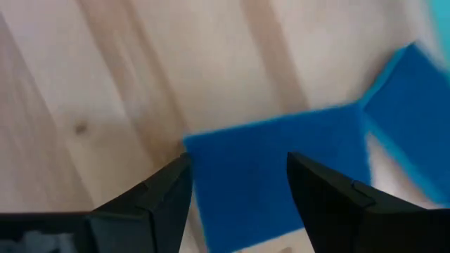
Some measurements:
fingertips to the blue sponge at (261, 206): 1.4 inches.
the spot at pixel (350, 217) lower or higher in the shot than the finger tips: Lower.
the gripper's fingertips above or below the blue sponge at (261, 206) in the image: Above.
